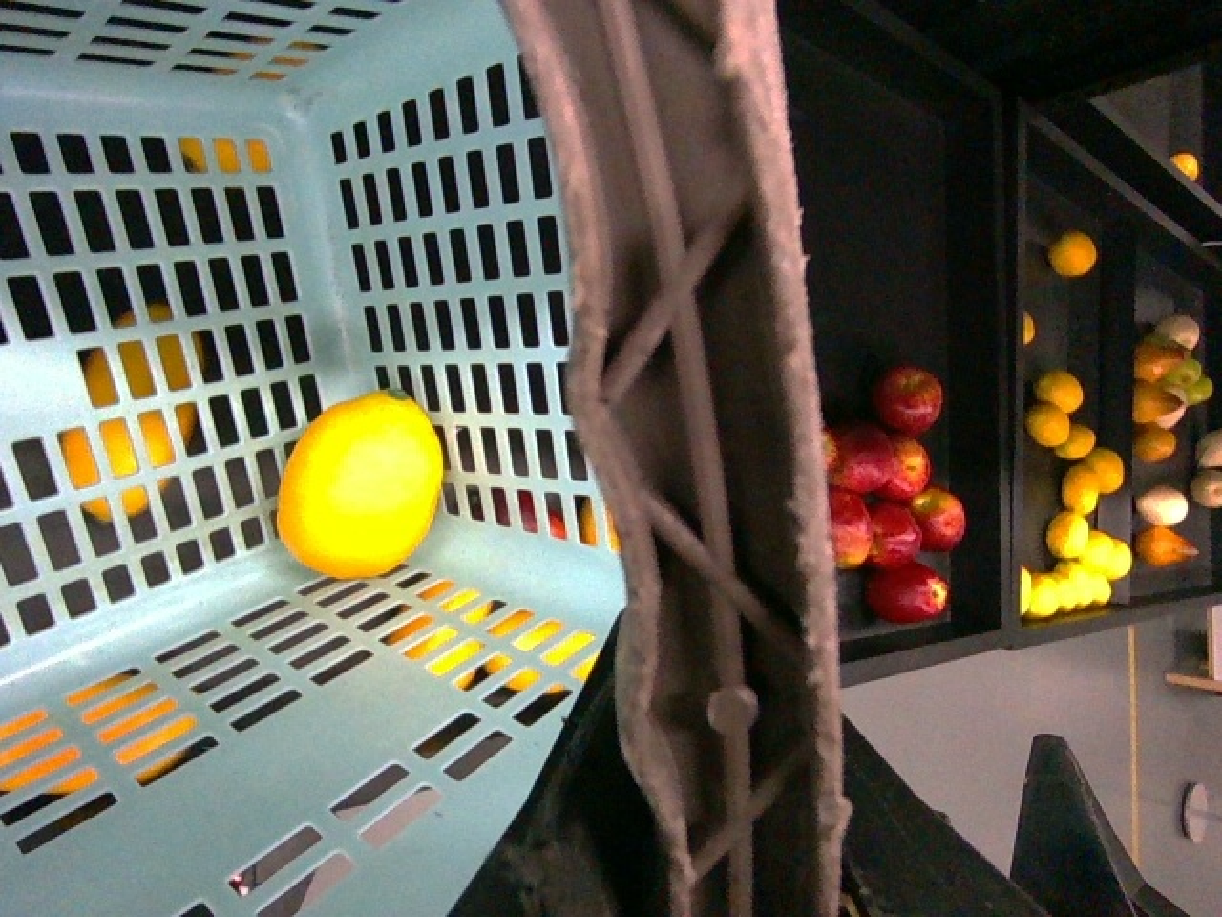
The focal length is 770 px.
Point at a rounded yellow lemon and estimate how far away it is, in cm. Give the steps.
Position in the image: (363, 472)
Edges: (286, 464), (438, 502)
Size in the image = √((438 - 286)² + (502 - 464)²) = 157 px
True size ≈ 6.0 cm
Depth = focal length · true size / size in the image = 770 · 6.0 / 157 = 29.4 cm
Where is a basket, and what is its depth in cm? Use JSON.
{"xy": [239, 734], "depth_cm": 23.4}
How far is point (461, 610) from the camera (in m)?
0.29
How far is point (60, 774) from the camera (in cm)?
22.5
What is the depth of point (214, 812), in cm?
20.7
